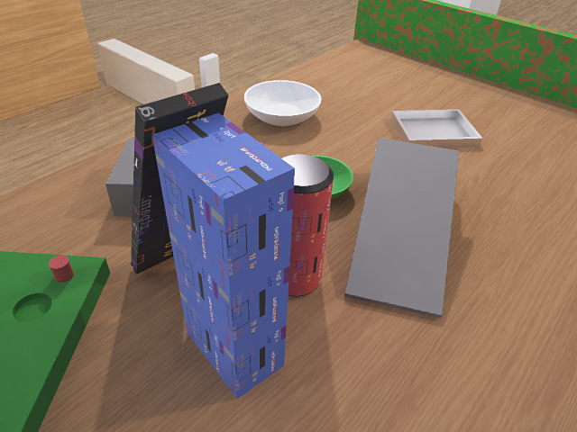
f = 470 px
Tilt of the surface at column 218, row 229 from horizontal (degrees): 90°
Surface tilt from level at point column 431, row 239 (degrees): 20°
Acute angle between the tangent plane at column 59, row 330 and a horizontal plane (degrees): 0°
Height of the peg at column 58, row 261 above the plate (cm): 2cm
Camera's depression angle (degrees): 41°
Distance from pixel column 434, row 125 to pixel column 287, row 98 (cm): 23cm
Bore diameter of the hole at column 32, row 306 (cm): 3cm
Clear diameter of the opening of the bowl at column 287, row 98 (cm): 11cm
